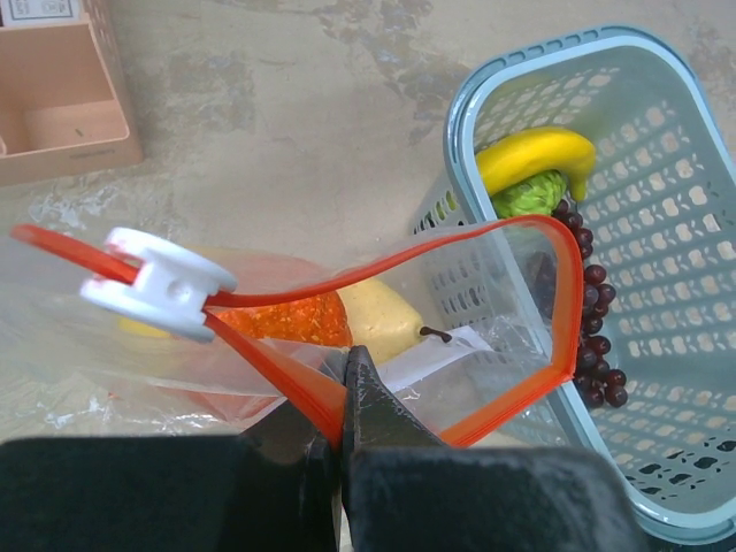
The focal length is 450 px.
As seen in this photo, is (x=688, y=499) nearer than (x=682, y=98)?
Yes

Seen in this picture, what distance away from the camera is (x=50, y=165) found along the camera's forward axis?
341 millimetres

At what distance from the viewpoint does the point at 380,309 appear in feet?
0.816

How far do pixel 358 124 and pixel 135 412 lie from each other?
31.7 cm

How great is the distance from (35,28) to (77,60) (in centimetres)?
3.5

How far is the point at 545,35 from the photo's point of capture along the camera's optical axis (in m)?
0.506

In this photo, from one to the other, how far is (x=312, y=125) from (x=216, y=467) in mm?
422

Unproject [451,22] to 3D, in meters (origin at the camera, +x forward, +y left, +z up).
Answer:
(0.480, -0.084, 0.279)

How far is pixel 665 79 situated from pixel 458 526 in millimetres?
376

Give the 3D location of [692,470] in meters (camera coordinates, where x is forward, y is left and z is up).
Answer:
(0.264, -0.190, -0.114)

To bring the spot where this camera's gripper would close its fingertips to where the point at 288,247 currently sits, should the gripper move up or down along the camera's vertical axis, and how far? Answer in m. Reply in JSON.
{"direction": "up", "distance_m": 0.053}

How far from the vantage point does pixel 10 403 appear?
0.324 m

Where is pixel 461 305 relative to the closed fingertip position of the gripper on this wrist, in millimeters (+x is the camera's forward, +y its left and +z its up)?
(200, -76, 5)

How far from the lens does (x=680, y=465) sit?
0.275 meters

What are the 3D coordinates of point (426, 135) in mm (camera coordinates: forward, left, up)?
(445, -52, 144)

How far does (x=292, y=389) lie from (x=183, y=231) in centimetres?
31.6

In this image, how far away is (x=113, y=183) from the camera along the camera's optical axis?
0.370m

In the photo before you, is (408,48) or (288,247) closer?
(288,247)

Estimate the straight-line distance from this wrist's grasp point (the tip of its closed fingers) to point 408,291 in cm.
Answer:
25.6

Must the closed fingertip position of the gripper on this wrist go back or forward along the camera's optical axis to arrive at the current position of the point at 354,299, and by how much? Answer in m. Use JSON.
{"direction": "forward", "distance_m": 0.101}

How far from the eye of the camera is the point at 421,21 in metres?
0.472

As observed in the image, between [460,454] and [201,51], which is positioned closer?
[460,454]

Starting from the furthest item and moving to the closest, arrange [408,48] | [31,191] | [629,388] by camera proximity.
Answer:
[408,48], [629,388], [31,191]

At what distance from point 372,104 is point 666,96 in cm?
24.8

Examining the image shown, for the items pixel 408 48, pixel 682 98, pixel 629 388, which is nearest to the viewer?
pixel 682 98

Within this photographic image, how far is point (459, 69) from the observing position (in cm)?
47.0

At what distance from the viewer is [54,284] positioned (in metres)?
0.342
